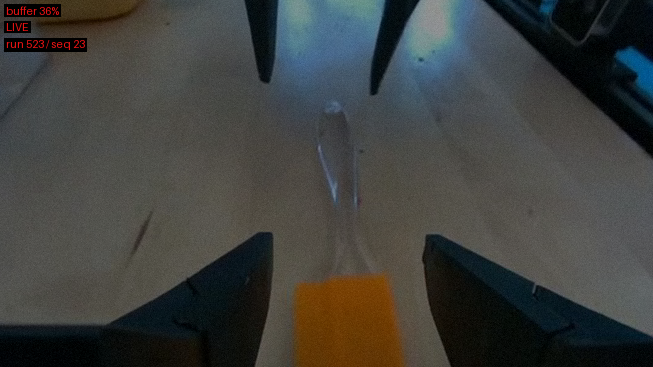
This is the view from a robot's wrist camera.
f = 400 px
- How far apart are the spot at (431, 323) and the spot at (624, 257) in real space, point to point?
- About 8.3 centimeters.
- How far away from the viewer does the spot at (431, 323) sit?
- 13.2 centimeters, roughly.
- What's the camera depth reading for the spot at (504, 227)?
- 16.4 centimeters.
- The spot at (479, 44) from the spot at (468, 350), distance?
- Around 26.0 centimeters, point to point.
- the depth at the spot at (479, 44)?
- The camera is 28.9 centimeters from the spot at (479, 44).
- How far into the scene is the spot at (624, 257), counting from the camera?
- Close to 15.4 centimeters.
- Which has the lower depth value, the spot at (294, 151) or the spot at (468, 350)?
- the spot at (468, 350)
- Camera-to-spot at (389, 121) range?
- I'd say 21.8 centimeters.
